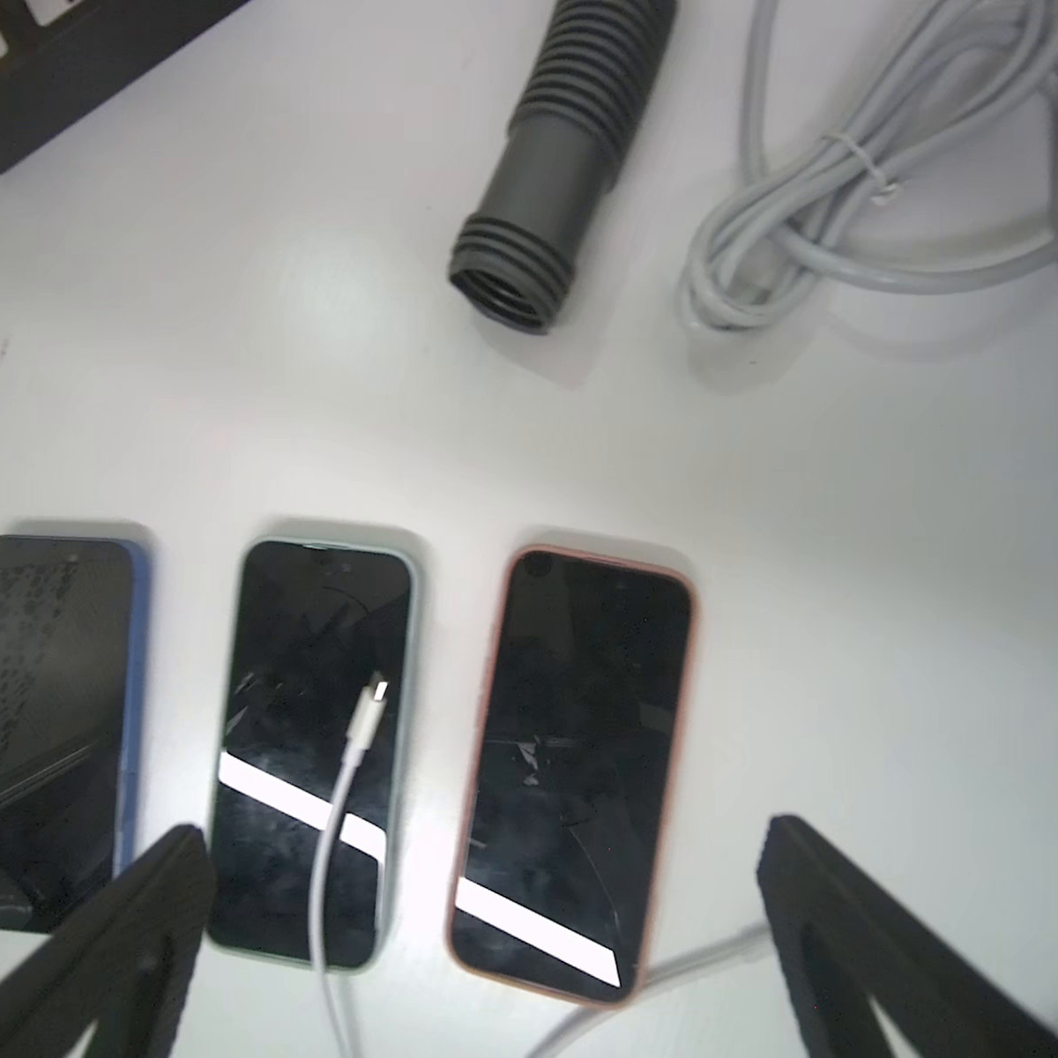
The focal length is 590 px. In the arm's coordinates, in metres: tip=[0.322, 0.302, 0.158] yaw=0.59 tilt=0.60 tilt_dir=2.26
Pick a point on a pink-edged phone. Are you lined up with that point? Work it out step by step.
Pink-edged phone: at (576, 762)
Going straight down, the gripper lands at: (506, 712)
Gap right in the picture ≈ 0.026 m
Gap up in the picture ≈ -0.016 m
Picture right, in the arm's axes = (cos(yaw), sin(yaw)) = (cos(0.59), sin(0.59)) = (0.831, 0.556)
Picture up, in the arm's axes = (-sin(yaw), cos(yaw)) = (-0.556, 0.831)
Move = gap right · picture right + gap up · picture up = 0.026 · (0.831, 0.556) + (-0.016) · (-0.556, 0.831) = (0.031, 0.001) m
New position = tip + move = (0.322, 0.302) + (0.031, 0.001) = (0.353, 0.303) m
Distance to move = √(0.031² + 0.001²) = 0.031 m
Lined up (within 0.02 m)? 0.031 ≥ 0.02, so no
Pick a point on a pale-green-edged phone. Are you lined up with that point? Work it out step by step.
Pale-green-edged phone: at (302, 733)
Going straight down, the gripper lands at: (506, 712)
Gap right in the picture ≈ -0.079 m
Gap up in the picture ≈ -0.010 m
Picture right, in the arm's axes = (cos(yaw), sin(yaw)) = (cos(0.59), sin(0.59)) = (0.831, 0.556)
Picture up, in the arm's axes = (-sin(yaw), cos(yaw)) = (-0.556, 0.831)
Move = gap right · picture right + gap up · picture up = -0.079 · (0.831, 0.556) + (-0.010) · (-0.556, 0.831) = (-0.060, -0.052) m
New position = tip + move = (0.322, 0.302) + (-0.060, -0.052) = (0.262, 0.250) m
Distance to move = √((-0.060)² + (-0.052)²) = 0.079 m
Lined up (within 0.02 m)? 0.079 ≥ 0.02, so no
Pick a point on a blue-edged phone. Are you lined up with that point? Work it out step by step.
Blue-edged phone: at (47, 723)
Going straight down, the gripper lands at: (506, 712)
Gap right in the picture ≈ -0.186 m
Gap up in the picture ≈ -0.009 m
Picture right, in the arm's axes = (cos(yaw), sin(yaw)) = (cos(0.59), sin(0.59)) = (0.831, 0.556)
Picture up, in the arm's axes = (-sin(yaw), cos(yaw)) = (-0.556, 0.831)
Move = gap right · picture right + gap up · picture up = -0.186 · (0.831, 0.556) + (-0.009) · (-0.556, 0.831) = (-0.150, -0.111) m
New position = tip + move = (0.322, 0.302) + (-0.150, -0.111) = (0.172, 0.191) m
Distance to move = √((-0.150)² + (-0.111)²) = 0.187 m
Lined up (within 0.02 m)? 0.187 ≥ 0.02, so no
